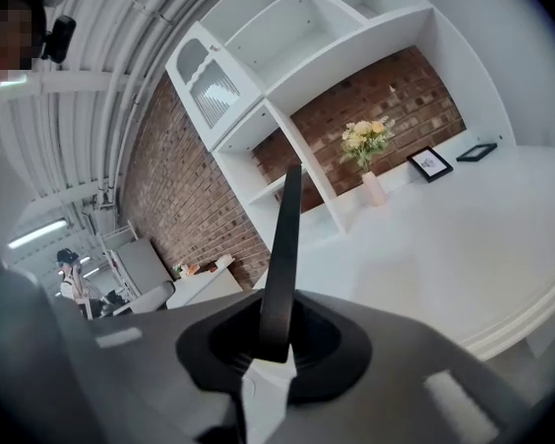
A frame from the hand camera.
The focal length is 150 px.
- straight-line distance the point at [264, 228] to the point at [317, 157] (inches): 16.6
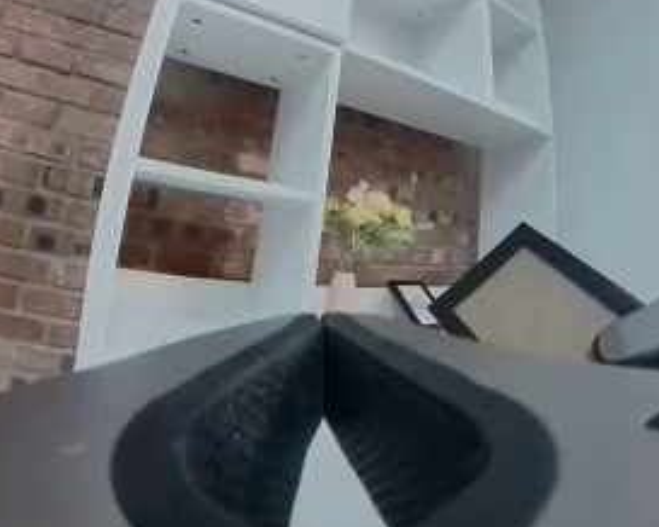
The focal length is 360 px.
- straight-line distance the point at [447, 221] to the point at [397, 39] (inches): 22.6
